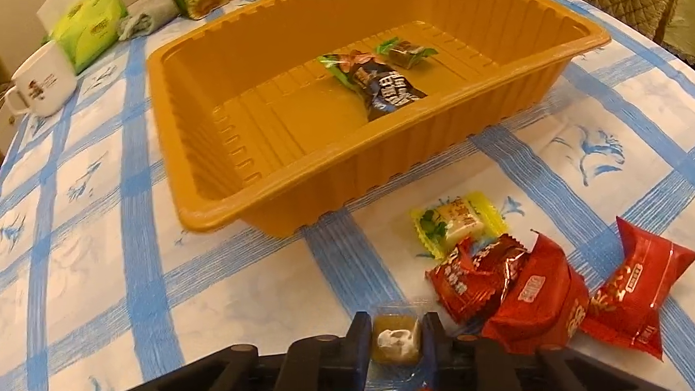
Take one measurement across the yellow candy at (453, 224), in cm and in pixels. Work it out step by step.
Physical size ≈ 4.6 cm
Edge pixels: (418, 239), (495, 207)
Size in the image = sqrt((495 - 418)^2 + (239 - 207)^2) = 83 px
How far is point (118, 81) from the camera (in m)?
0.352
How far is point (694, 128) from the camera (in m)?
0.247
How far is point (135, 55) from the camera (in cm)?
38.6
